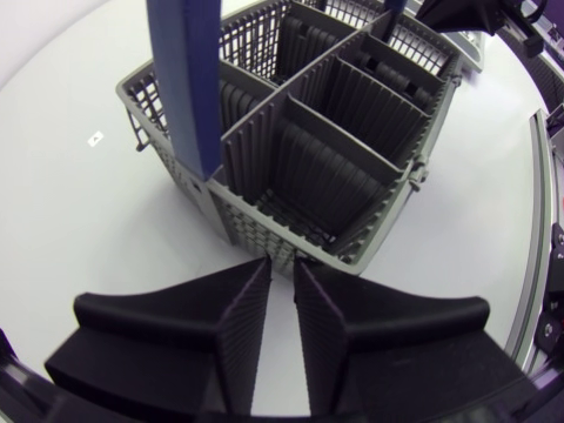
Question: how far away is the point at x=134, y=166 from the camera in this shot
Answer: The photo places the point at x=134, y=166 at a depth of 224 millimetres.

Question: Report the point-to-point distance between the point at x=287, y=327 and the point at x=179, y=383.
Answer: Between the point at x=287, y=327 and the point at x=179, y=383, the distance is 171 millimetres.

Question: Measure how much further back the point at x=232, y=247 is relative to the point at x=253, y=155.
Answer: Along the viewing axis, the point at x=232, y=247 lies beyond the point at x=253, y=155 by 55 millimetres.

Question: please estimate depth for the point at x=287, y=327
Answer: The point at x=287, y=327 lies at roughly 190 millimetres from the camera.

